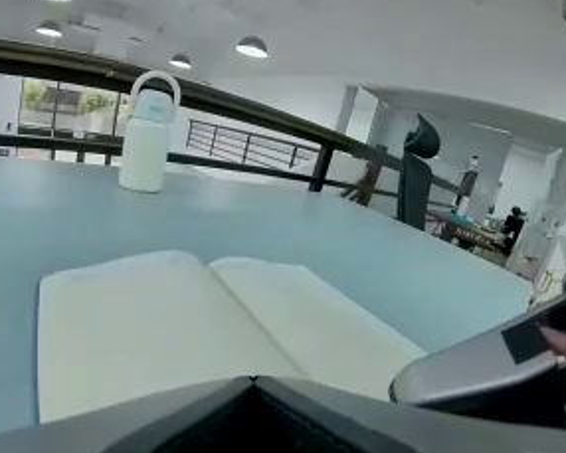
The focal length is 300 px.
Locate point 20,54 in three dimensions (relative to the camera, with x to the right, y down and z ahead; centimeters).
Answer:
(-58.1, -39.9, 47.6)

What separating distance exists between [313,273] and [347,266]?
9.3cm

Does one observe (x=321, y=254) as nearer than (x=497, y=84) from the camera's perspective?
Yes

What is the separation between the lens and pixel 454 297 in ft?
1.486

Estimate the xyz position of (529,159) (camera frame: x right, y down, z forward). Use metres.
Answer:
(4.047, -1.107, 4.178)

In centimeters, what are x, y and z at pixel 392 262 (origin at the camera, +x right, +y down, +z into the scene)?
(20.8, 6.6, 55.0)

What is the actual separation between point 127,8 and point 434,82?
5.323 meters

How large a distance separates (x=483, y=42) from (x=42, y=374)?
15.512 ft

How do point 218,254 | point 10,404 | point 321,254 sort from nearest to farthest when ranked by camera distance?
point 10,404 < point 218,254 < point 321,254

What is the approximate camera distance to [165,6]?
15.146 feet

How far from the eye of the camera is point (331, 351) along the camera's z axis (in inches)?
8.80

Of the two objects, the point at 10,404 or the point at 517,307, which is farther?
the point at 517,307

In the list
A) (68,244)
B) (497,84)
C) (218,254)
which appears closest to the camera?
(68,244)

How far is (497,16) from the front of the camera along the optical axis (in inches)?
116.28

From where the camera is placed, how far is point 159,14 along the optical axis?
470.7 cm

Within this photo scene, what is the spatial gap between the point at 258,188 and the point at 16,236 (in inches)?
26.67

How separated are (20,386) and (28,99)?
23.625 ft

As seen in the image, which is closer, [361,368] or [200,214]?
[361,368]

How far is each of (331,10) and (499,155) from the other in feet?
11.752

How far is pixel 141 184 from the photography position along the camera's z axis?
1.638 feet

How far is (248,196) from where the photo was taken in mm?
727

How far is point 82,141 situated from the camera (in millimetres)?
669

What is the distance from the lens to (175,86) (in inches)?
19.41
